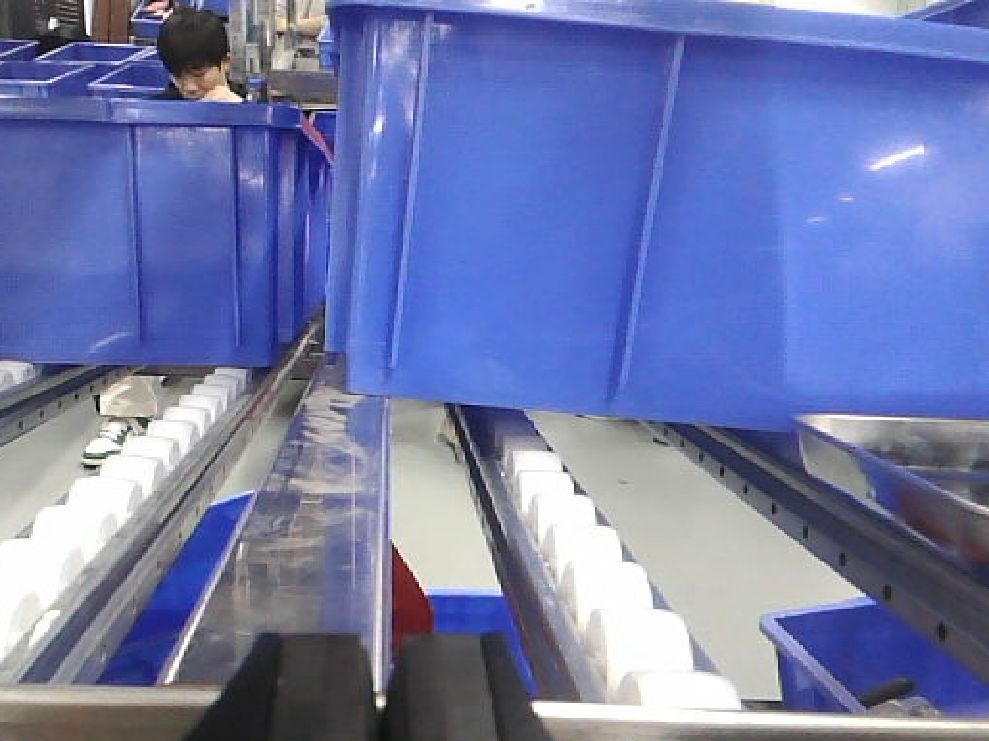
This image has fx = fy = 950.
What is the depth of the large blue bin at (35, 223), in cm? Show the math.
Physical size ~ 16.9 cm
Edge pixels: (33, 359), (37, 100)
Size in the image = sqrt((37 - 33)**2 + (359 - 100)**2) = 259 px
Distance from the camera = focal length * physical size / size in the image = 950 * 16.9 / 259 = 62.0 cm
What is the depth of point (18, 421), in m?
0.607
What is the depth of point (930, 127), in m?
0.399
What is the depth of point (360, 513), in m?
0.313
